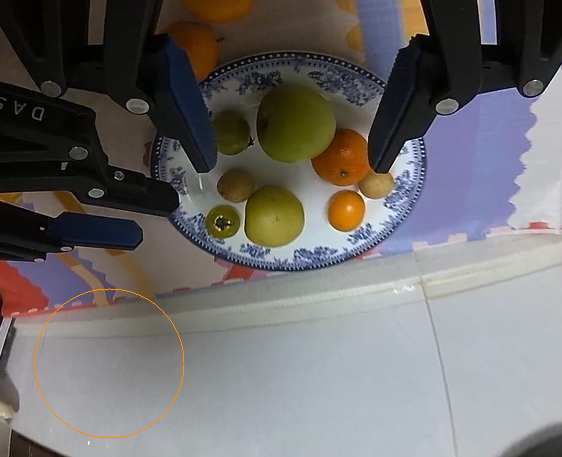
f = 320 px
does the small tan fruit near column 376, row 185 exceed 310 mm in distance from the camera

no

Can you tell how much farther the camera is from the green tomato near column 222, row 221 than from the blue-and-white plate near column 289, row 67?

about 85 mm

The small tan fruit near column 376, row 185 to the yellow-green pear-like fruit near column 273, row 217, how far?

about 81 mm

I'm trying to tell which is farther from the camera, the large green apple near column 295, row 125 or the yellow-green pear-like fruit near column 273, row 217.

the yellow-green pear-like fruit

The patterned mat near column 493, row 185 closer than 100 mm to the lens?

no

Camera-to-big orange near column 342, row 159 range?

about 201 mm

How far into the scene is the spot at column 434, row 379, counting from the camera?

about 233 mm

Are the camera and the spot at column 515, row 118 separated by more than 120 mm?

yes

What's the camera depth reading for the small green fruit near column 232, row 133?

about 194 mm

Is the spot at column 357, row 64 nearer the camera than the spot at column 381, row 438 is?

yes

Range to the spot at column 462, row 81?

about 63 mm

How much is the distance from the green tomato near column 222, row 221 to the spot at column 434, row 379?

about 234 mm

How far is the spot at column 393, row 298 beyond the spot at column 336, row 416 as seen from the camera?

about 61 mm

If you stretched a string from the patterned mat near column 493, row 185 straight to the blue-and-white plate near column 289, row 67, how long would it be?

about 218 mm

